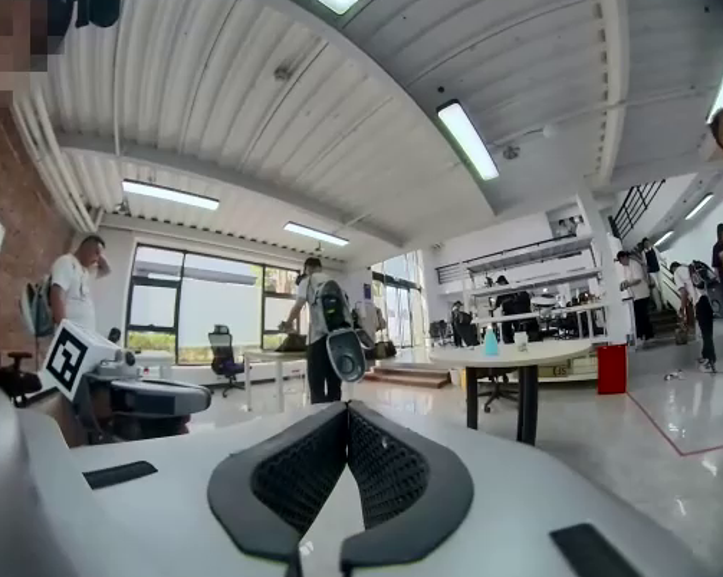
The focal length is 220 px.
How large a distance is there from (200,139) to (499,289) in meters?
4.122

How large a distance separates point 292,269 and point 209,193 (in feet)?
9.055

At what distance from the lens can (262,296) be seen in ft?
14.736

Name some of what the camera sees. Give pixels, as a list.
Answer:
- table [516,353]

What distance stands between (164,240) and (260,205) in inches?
83.69

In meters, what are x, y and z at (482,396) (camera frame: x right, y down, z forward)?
(1.571, 1.371, 2.431)

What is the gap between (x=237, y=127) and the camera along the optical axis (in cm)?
166.7

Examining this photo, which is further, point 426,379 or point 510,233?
point 510,233

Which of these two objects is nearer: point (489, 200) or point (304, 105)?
point (304, 105)

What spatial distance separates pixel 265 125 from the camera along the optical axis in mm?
1733

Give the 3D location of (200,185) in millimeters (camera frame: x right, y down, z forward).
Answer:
(-2152, -1429, 2352)

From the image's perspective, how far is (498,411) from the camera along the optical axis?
1.959 m

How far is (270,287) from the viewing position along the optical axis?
466.0 centimetres

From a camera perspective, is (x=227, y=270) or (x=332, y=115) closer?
(x=332, y=115)

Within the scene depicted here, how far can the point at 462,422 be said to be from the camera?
1844 mm

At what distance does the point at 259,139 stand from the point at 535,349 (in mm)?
2914

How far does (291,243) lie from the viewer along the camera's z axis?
4531 mm

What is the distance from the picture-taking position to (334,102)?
1.607m
